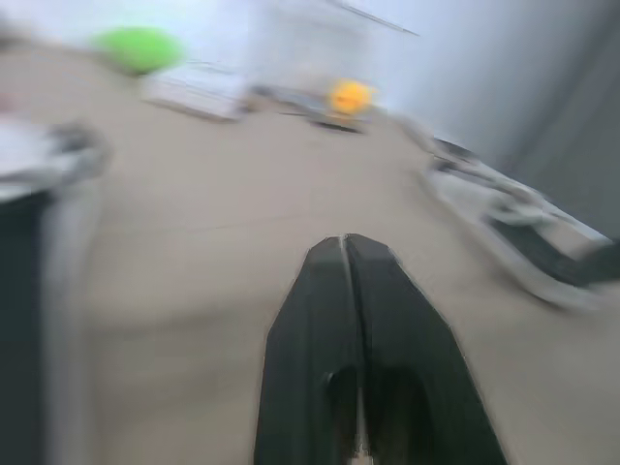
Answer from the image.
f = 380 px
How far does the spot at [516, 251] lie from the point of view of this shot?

33.8 cm

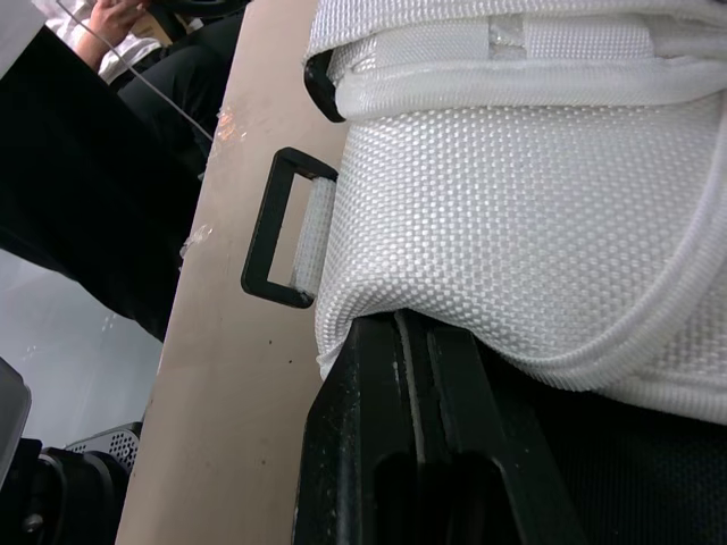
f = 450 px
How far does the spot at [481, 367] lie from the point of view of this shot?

6.2 cm

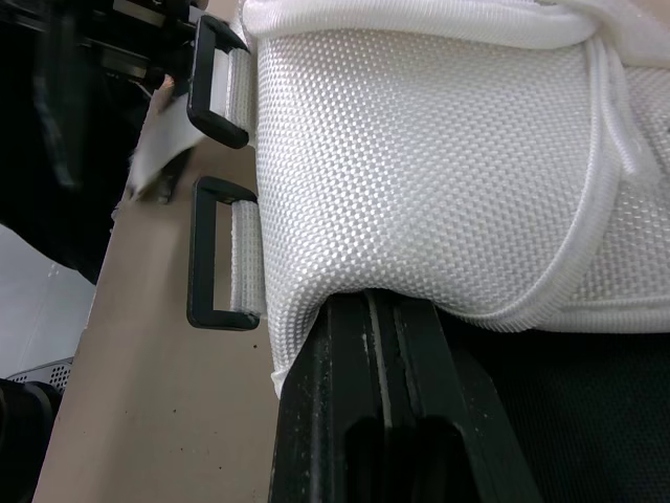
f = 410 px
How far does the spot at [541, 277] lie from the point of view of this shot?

7.8 cm

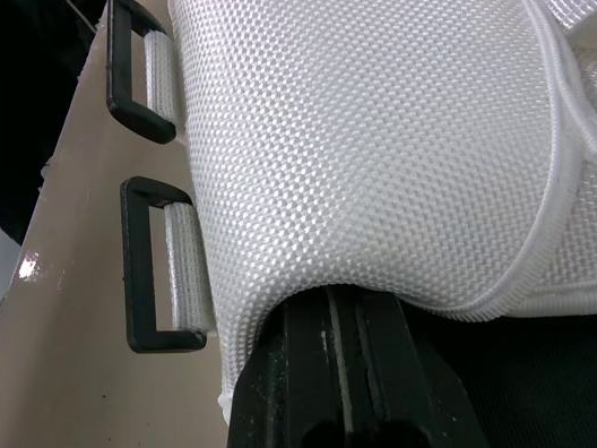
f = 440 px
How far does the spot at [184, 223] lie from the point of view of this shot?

10.7 cm

